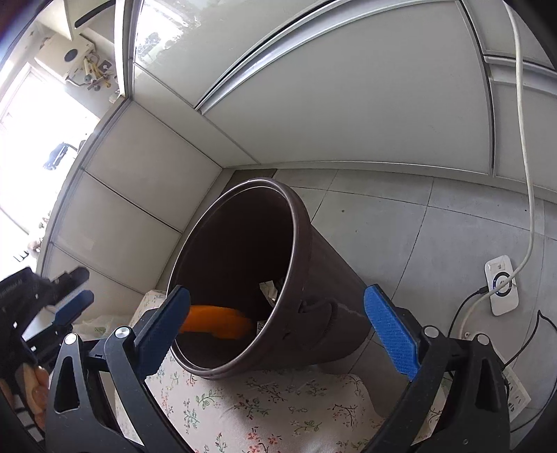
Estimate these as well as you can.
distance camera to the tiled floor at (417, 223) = 0.39 m
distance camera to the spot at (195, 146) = 0.97 m
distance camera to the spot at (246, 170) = 1.07 m
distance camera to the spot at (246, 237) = 0.37 m
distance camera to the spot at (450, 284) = 0.28 m
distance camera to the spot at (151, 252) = 0.95 m
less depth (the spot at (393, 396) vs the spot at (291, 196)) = The spot at (291, 196)
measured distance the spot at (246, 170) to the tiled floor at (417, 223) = 0.87 m
